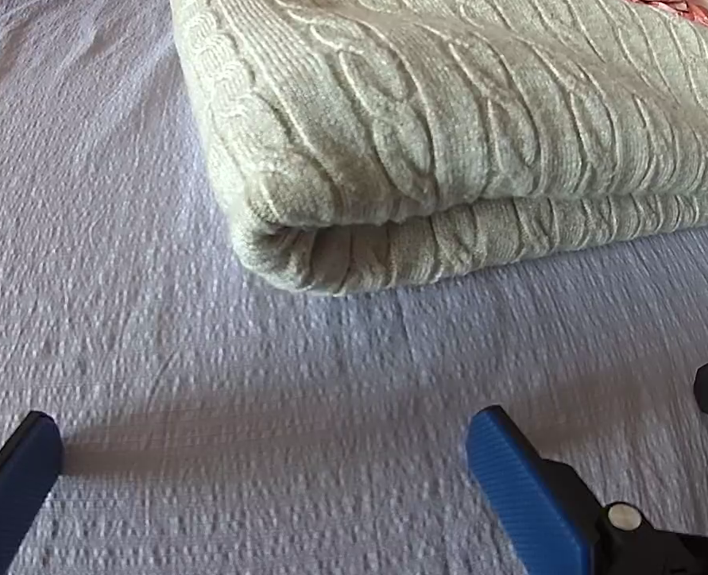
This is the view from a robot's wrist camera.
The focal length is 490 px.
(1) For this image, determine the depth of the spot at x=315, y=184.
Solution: roughly 4.0 inches
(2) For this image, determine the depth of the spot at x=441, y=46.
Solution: roughly 4.7 inches
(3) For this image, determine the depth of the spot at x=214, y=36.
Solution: roughly 4.9 inches
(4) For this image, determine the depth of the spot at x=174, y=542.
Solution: roughly 3.8 inches
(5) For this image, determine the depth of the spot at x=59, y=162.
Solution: roughly 6.1 inches
